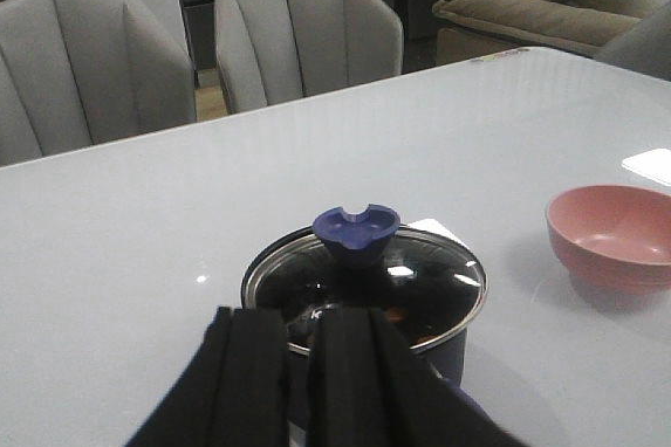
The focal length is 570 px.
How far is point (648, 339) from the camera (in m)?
0.461
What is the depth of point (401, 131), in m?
0.850
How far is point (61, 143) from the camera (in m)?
1.269
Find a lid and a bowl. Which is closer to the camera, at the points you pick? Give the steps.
Lid: at (428, 282), depth ≈ 39.5 cm
Bowl: at (609, 232), depth ≈ 56.4 cm
Comparison: 39.5 < 56.4
Closer to the camera: lid
